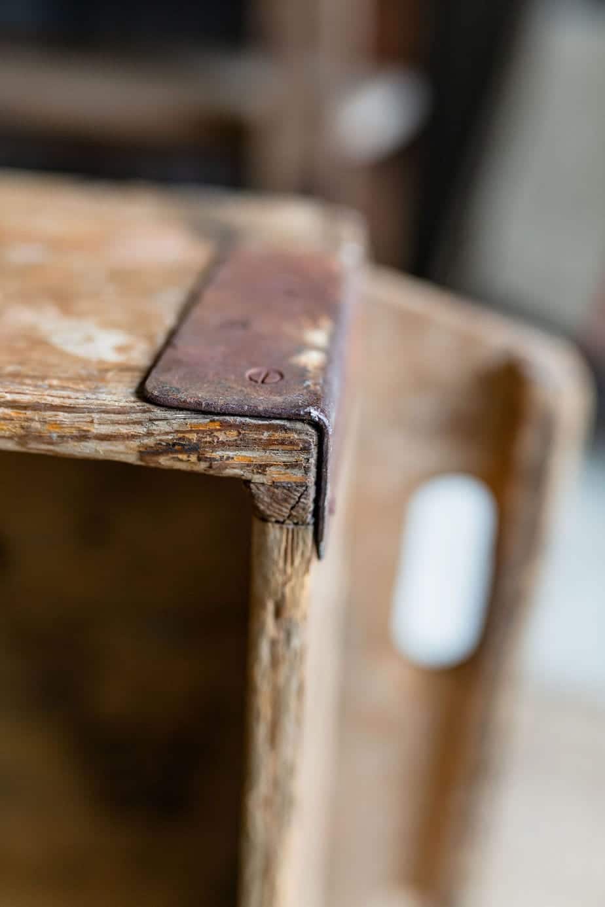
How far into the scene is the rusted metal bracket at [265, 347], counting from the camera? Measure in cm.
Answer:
31.4 centimeters
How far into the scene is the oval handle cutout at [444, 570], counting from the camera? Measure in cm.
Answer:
71.1 centimeters
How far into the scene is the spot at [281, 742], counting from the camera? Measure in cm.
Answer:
31.8 centimeters
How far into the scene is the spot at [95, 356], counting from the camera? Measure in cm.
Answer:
31.0 centimeters
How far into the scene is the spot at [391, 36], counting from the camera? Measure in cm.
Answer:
83.0 centimeters
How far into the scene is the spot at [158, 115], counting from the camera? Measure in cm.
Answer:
72.5 centimeters
